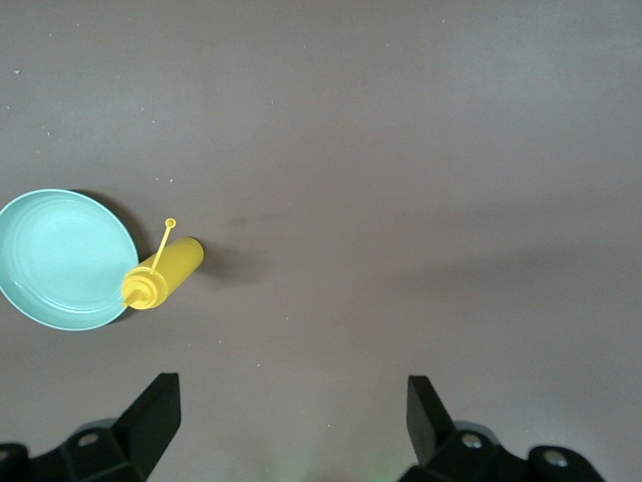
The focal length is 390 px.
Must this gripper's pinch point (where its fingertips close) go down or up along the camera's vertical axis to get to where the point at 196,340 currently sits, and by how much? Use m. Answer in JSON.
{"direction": "down", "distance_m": 0.086}

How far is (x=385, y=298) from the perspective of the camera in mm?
559

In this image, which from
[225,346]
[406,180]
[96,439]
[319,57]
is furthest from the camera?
[225,346]

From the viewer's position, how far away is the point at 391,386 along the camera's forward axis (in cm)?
59.5

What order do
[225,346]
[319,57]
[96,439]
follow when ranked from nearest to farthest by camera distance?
[96,439]
[319,57]
[225,346]

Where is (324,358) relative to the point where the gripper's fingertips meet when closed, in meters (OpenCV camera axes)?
(0.012, 0.115, 0.418)

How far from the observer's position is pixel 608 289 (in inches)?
22.08

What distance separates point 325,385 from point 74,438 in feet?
1.71

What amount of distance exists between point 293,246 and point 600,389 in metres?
0.53

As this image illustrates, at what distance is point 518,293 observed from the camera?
561 mm

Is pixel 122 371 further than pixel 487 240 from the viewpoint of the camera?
Yes

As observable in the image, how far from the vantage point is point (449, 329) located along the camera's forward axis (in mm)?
573

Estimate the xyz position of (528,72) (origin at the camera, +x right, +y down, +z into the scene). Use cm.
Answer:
(25.9, -21.5, 48.7)

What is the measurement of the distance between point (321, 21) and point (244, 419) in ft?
1.89

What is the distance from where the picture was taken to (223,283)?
551 millimetres

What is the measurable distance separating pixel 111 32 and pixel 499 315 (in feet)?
2.10

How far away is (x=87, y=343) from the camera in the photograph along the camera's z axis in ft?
1.88

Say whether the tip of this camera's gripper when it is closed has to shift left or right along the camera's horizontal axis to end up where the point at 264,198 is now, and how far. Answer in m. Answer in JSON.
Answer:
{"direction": "left", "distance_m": 0.069}

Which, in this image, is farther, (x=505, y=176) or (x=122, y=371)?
(x=122, y=371)

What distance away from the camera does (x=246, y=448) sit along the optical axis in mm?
621

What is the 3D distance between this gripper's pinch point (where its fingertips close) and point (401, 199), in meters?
0.40

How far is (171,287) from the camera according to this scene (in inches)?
16.67

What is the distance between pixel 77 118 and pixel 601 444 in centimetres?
91.9

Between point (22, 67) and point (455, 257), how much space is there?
0.61 meters

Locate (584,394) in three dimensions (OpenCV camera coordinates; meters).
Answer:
(0.409, 0.238, 0.604)

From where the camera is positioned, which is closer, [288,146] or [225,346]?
[288,146]

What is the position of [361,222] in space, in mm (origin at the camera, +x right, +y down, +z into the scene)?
(52, -28, 530)
